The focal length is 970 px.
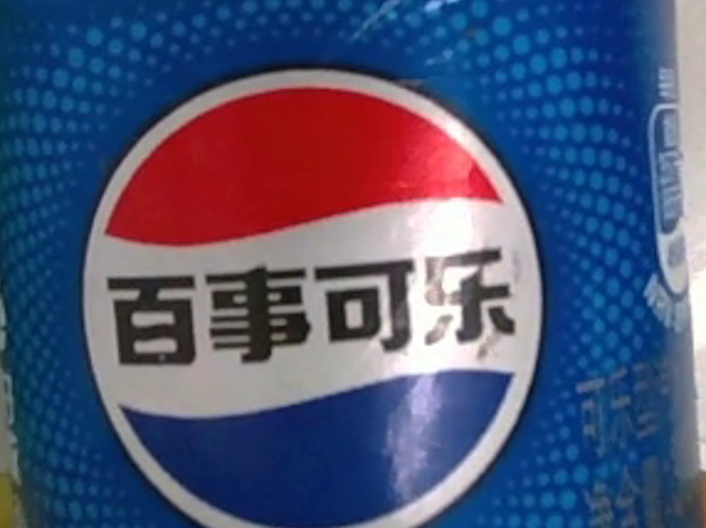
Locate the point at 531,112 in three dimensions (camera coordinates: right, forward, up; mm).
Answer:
(11, 57, 9)

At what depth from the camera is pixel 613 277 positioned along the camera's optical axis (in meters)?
0.061

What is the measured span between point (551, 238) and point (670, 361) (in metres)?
0.014

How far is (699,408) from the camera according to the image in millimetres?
135

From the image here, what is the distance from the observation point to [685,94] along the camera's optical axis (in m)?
0.130

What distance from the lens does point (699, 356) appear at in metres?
0.134

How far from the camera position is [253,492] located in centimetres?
5.6

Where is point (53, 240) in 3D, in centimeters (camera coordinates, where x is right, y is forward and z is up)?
(-1.8, 5.9, 0.2)

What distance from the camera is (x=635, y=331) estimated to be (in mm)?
62

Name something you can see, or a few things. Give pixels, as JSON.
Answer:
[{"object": "clear plastic bottle", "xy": [329, 307]}]

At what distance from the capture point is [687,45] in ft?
0.424

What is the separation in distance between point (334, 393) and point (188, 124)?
0.056 ft

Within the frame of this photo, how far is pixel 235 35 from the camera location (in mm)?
54
